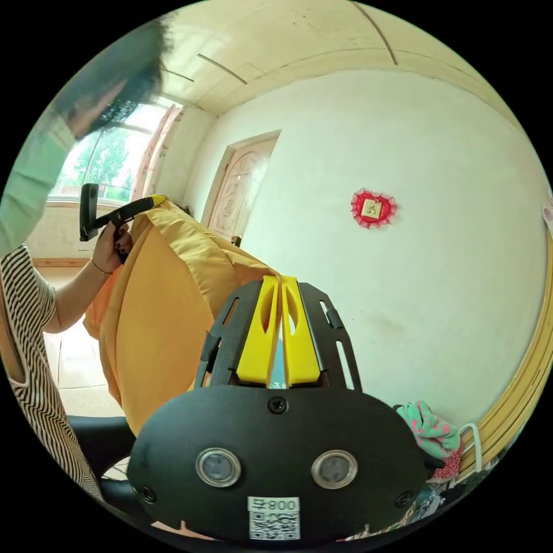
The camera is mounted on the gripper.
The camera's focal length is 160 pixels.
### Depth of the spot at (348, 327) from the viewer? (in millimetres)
856 millimetres.

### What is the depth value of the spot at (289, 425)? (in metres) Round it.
0.04 metres.

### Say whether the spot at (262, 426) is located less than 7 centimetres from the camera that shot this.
Yep.

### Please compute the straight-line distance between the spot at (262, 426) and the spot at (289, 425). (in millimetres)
8 millimetres.

